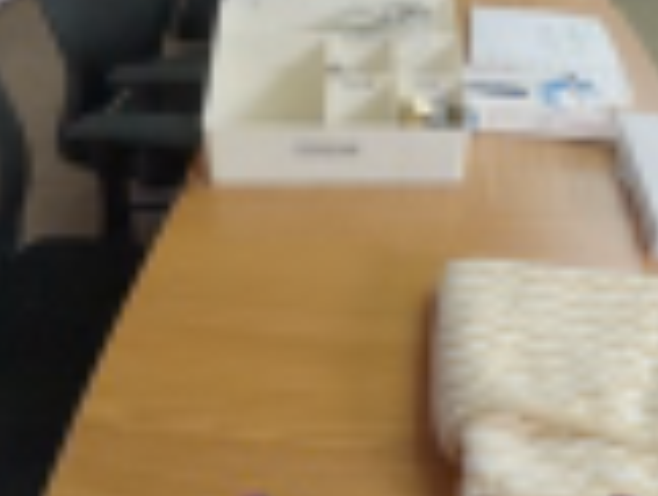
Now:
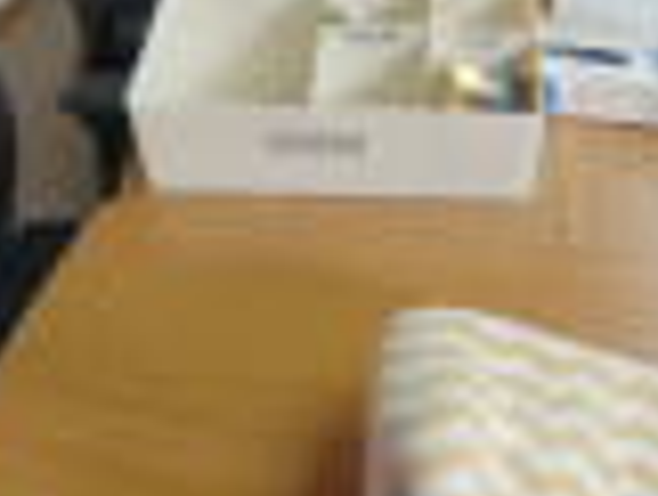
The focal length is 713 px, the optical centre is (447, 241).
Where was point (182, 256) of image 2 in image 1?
[247, 221]
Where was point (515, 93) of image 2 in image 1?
[450, 116]
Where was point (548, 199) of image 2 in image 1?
[474, 181]
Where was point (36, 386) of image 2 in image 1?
[167, 297]
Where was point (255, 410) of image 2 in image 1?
[315, 299]
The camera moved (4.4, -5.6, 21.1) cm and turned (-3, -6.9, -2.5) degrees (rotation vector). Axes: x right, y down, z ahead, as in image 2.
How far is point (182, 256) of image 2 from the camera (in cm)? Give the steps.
In image 1: (247, 221)
Lens distortion: too large to triangulate
Estimated depth ≈ 33.7 cm
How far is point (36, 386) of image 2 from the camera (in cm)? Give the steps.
In image 1: (167, 297)
Lens distortion: too large to triangulate
Estimated depth ≈ 26.9 cm
